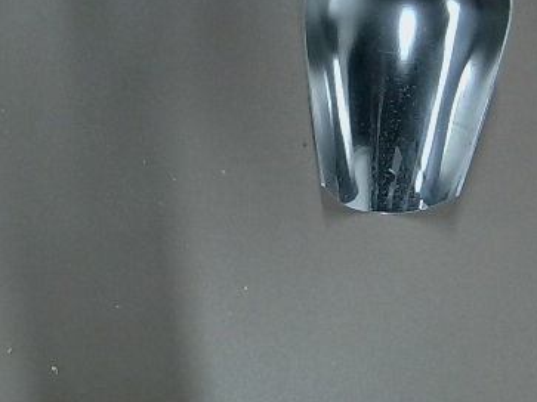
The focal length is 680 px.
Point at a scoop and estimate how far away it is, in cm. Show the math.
Location: (407, 71)
Endpoints: (305, 31), (508, 31)
Apparent size = 508 − 305 = 203 px
True size ≈ 9.4 cm
Distance from the camera = focal length × true size ÷ apparent size = 680 × 9.4 ÷ 203 = 31.5 cm
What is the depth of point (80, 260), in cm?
37.1
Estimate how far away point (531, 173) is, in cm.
35.5
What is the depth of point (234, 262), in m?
0.366
